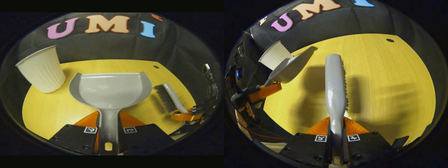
larger camera distance the grey dustpan @ 110,90 or the yellow desktop @ 54,109	the yellow desktop
point 137,92 z-depth	16.5 cm
point 84,68 depth from viewpoint	43.1 cm
depth at point 110,129	9.3 cm
